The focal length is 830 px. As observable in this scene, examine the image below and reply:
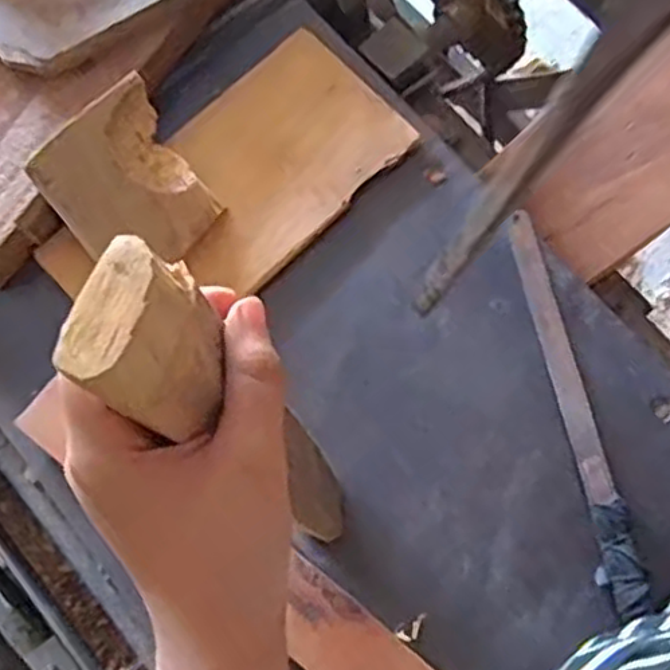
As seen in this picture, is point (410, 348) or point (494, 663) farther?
point (410, 348)

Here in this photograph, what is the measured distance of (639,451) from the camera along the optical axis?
0.586m

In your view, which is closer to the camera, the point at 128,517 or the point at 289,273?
the point at 128,517

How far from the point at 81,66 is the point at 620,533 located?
1.712ft

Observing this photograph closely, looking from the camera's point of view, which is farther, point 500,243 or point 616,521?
point 500,243

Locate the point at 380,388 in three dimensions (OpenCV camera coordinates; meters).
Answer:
(0.033, 0.039, 0.601)

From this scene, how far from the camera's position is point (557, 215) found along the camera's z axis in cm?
67.1

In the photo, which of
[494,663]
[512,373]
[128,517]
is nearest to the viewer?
[128,517]

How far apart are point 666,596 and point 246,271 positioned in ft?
1.200

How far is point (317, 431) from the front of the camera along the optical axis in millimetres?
591

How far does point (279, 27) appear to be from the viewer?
696 mm

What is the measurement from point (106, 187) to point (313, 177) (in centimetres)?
15.7

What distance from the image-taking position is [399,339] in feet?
2.001

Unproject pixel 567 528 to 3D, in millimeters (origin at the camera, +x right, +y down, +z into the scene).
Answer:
(159, 133, 575)

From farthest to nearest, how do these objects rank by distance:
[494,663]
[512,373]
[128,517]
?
[512,373] → [494,663] → [128,517]

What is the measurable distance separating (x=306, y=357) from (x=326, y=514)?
112mm

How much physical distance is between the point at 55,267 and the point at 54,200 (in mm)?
55

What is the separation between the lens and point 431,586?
1.864ft

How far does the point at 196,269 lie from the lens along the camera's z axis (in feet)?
2.041

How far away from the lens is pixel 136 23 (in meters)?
0.645

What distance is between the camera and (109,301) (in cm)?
22.9

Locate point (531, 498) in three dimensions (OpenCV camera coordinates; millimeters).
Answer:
(137, 114, 584)

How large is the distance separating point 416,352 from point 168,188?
217 mm
